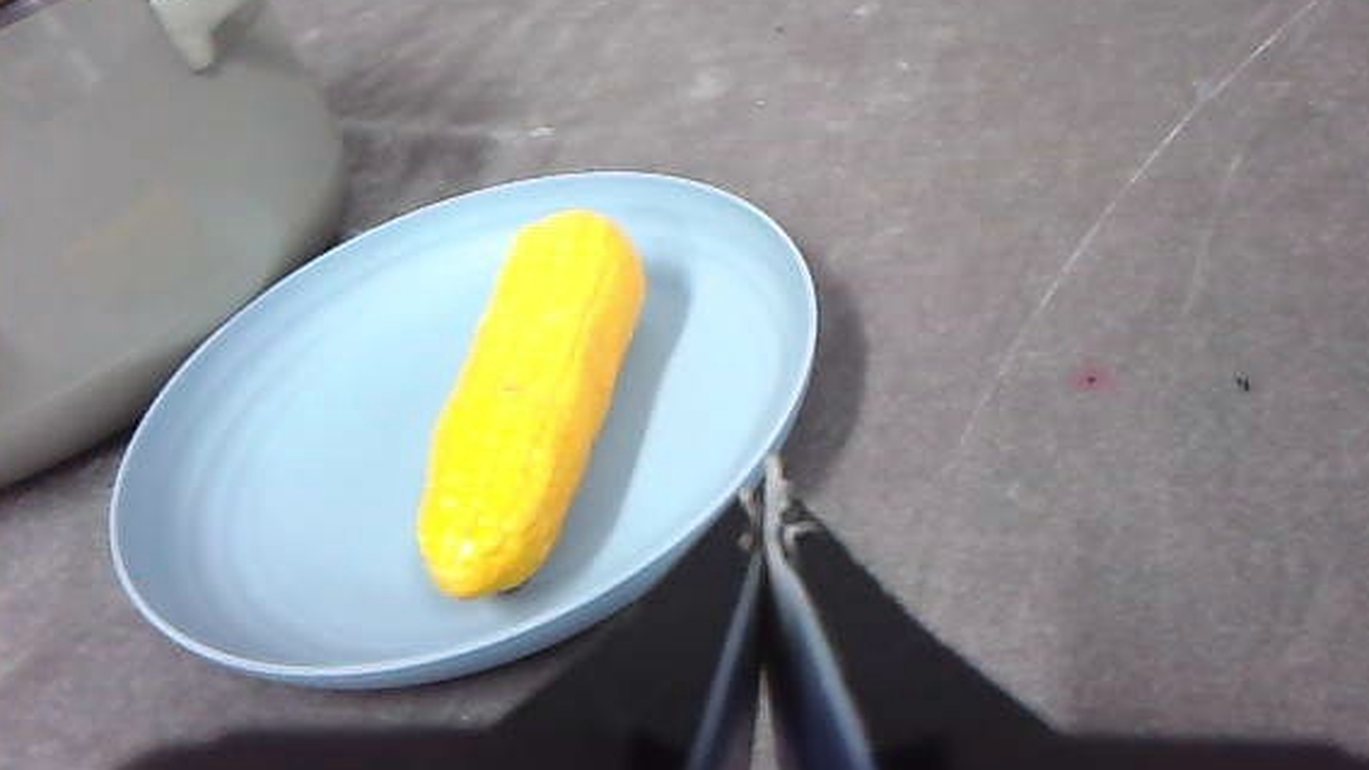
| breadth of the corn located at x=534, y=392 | 4.0 cm |
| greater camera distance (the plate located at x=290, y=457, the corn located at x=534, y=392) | The plate |
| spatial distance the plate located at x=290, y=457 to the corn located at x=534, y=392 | 9.5 cm |
